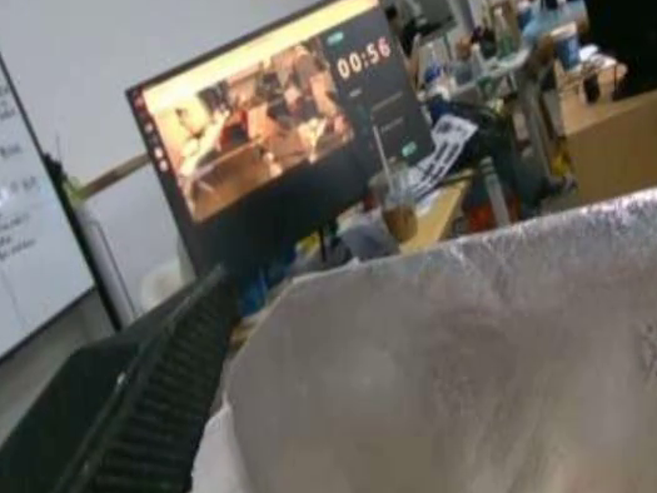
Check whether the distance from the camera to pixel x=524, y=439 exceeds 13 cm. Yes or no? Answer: yes
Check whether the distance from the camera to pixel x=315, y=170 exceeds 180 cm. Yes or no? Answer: no
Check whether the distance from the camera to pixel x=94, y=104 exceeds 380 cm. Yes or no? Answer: no
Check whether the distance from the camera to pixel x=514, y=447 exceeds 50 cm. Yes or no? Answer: no
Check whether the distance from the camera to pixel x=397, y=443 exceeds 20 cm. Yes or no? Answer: yes
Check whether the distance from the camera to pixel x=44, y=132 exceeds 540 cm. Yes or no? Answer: no
